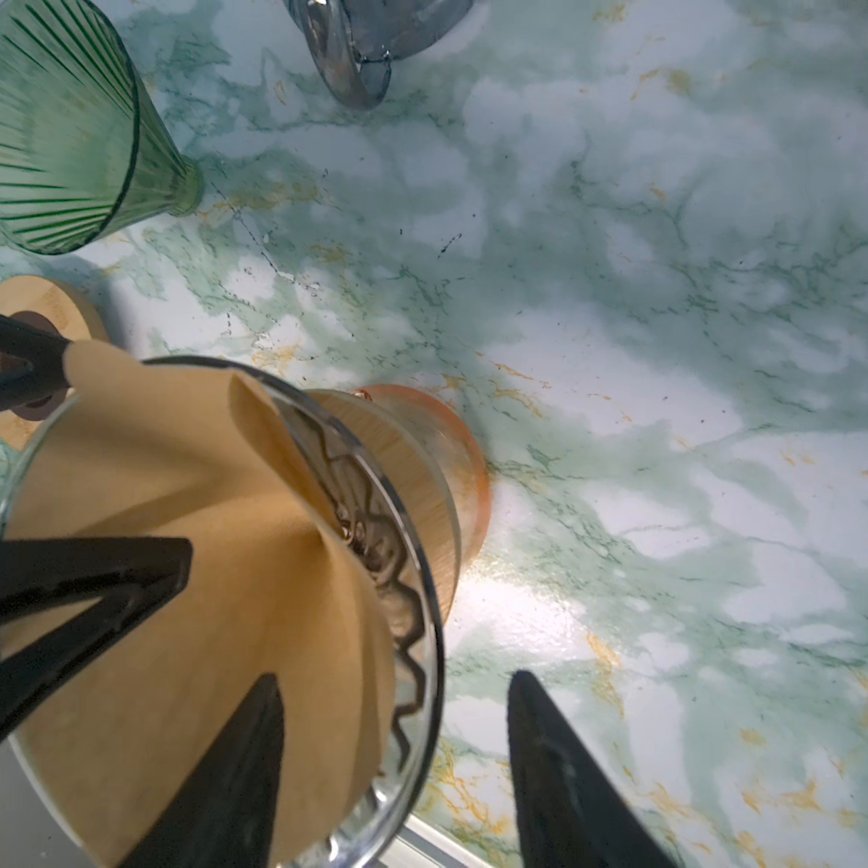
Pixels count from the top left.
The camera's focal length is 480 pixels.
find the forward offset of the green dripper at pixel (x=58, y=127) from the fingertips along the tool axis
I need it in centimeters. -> About 20.2 centimeters.
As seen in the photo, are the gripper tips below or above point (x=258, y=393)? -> The gripper tips appear below point (x=258, y=393) in the photo.
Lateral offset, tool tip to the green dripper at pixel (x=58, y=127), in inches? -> 6.1 inches to the left, roughly.
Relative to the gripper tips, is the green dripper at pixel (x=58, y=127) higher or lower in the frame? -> In the frame, the green dripper at pixel (x=58, y=127) appears higher than the gripper tips.
